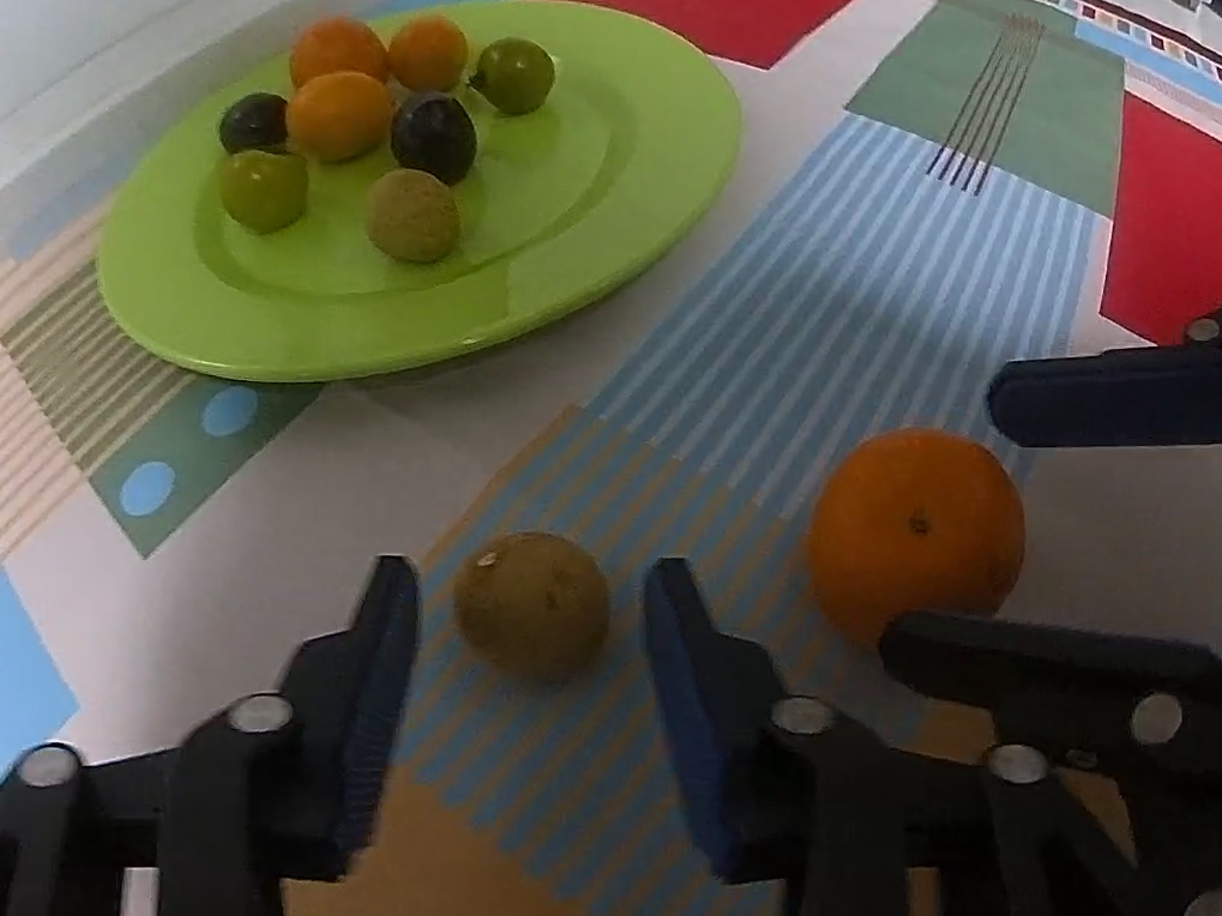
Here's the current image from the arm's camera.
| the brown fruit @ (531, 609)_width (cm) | 2.6 |
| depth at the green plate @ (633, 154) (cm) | 21.7 |
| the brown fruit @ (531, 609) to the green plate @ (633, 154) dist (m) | 0.150 |
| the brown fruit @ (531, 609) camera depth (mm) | 120 |
